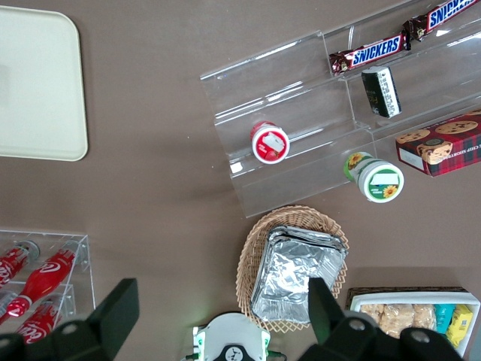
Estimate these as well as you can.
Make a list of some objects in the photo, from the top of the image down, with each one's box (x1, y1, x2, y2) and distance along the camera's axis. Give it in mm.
1. clear plastic tray: [201, 0, 481, 217]; 573 mm
2. chocolate candy bar: [329, 32, 410, 75]; 474 mm
3. small black box: [362, 66, 401, 118]; 419 mm
4. white red lidded jar: [250, 121, 290, 164]; 416 mm
5. white green lidded jar: [344, 152, 404, 203]; 376 mm
6. round wicker basket: [236, 205, 349, 333]; 619 mm
7. silver foil package: [251, 226, 347, 323]; 569 mm

